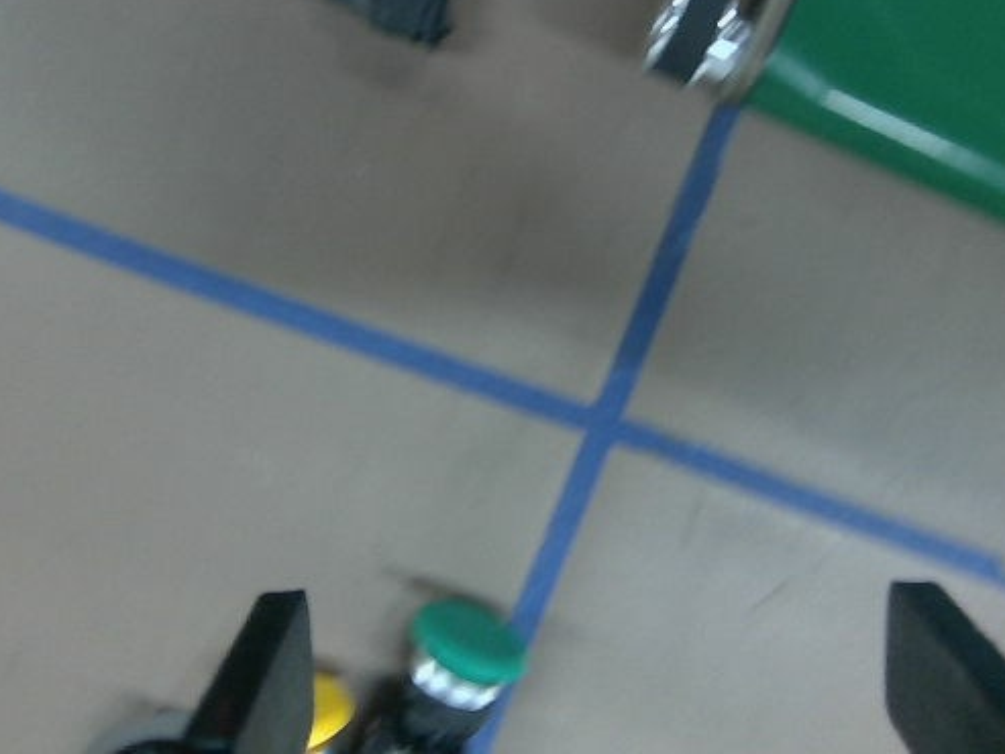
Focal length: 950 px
- object width the green-capped button @ x=467, y=640: 3.6 centimetres
